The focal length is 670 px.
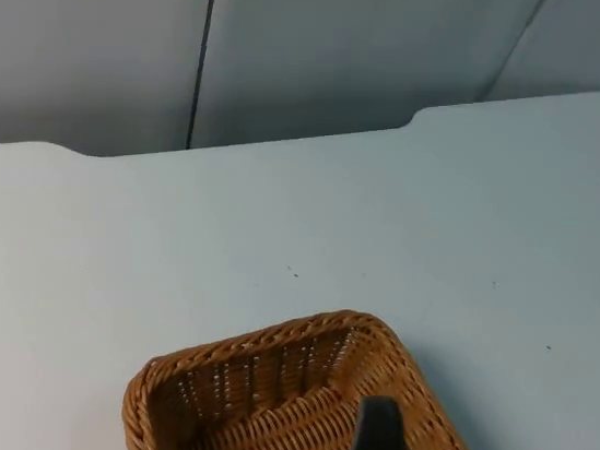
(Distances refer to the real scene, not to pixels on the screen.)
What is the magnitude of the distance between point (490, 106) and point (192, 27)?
404 millimetres

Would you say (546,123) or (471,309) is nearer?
(471,309)

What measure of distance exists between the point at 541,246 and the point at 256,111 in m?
0.337

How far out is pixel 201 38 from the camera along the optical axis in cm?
64.8

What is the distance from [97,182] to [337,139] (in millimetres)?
260

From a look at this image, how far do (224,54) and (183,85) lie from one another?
0.172ft

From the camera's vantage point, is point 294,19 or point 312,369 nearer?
point 312,369

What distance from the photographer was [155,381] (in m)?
0.415

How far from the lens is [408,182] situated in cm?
71.1

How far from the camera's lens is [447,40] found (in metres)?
0.784

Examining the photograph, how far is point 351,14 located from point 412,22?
82mm

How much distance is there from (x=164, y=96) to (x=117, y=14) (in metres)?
0.102

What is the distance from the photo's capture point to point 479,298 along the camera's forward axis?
61.8 centimetres

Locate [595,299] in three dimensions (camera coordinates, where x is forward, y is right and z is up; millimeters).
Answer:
(653, 290, -74)

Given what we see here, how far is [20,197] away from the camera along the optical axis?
57.9 centimetres

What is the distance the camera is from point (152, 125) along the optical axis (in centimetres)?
70.2

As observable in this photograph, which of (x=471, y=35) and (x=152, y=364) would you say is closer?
(x=152, y=364)

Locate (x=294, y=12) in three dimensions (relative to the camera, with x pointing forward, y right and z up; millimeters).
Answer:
(667, -5, 207)

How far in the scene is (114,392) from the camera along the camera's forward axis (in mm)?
477

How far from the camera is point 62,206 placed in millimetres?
583

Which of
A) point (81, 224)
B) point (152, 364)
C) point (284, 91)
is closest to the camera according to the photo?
point (152, 364)

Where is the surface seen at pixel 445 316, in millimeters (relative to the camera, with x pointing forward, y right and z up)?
(594, 130, -82)

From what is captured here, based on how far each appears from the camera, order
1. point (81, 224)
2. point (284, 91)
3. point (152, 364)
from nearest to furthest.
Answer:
point (152, 364), point (81, 224), point (284, 91)
